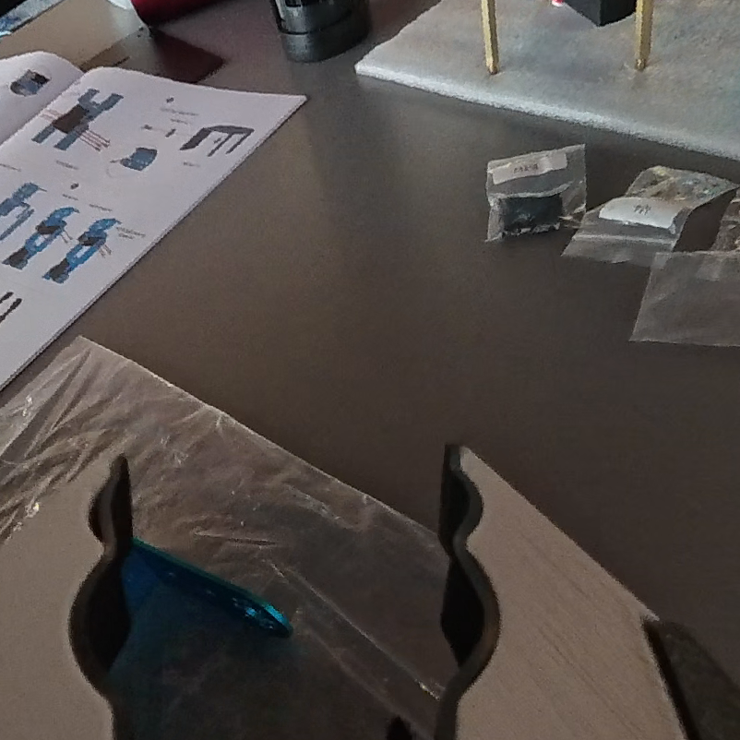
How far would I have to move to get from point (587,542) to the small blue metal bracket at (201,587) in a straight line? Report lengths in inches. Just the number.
4.6

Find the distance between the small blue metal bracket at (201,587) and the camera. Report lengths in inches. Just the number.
8.7

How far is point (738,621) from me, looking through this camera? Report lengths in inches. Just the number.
7.6

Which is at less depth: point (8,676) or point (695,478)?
point (8,676)

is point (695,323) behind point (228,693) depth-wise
Yes.

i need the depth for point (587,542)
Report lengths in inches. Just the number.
8.6

